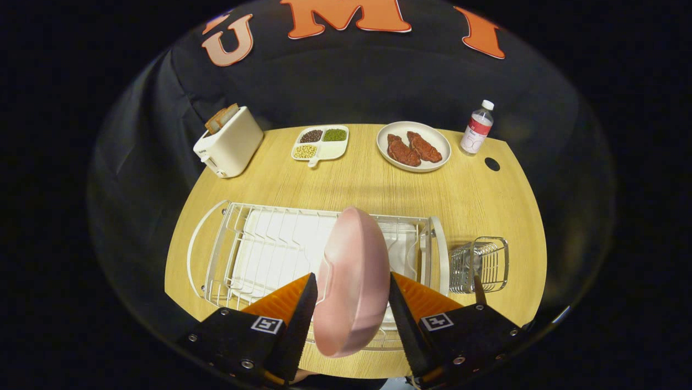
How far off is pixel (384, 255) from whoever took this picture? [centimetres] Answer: 11.7
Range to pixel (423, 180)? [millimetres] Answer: 375
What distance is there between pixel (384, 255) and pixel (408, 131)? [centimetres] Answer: 44.4
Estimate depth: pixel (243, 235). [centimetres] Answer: 33.8
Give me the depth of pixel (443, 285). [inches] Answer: 5.8
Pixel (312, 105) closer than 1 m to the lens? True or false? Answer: True
